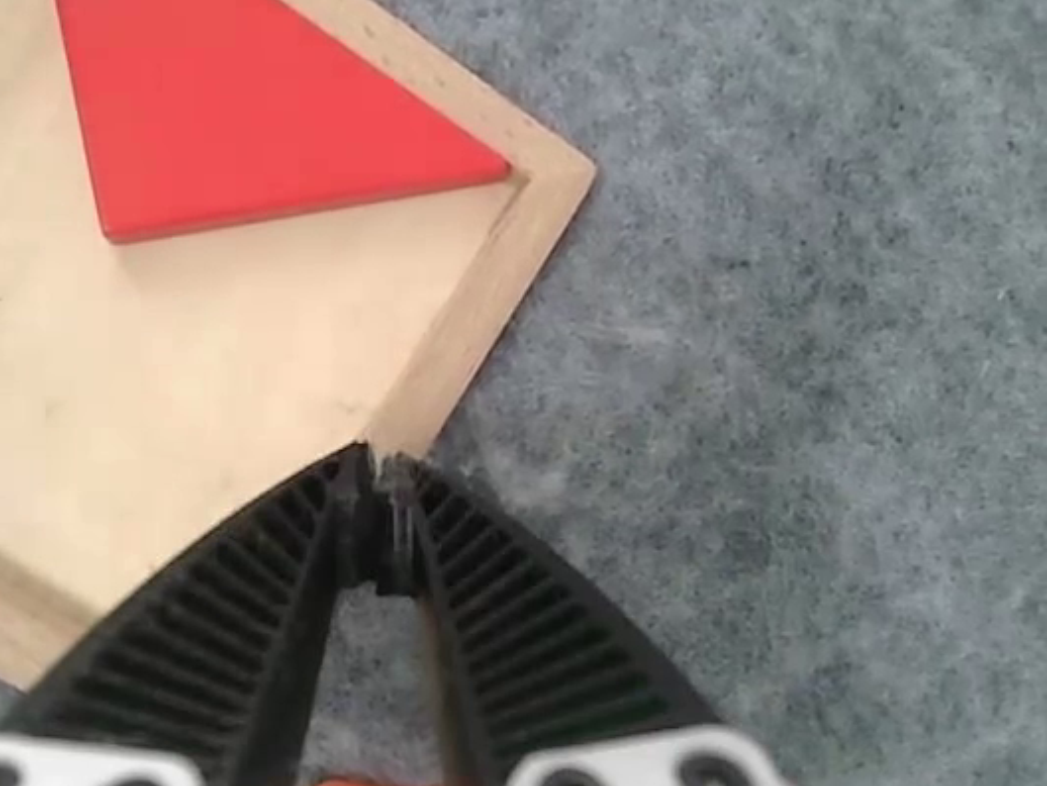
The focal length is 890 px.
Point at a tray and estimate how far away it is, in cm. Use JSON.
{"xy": [475, 303], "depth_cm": 15.4}
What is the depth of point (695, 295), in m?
0.172
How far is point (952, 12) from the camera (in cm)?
19.2
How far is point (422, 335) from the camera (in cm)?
15.8
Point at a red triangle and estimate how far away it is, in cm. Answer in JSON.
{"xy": [218, 86], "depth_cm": 14.8}
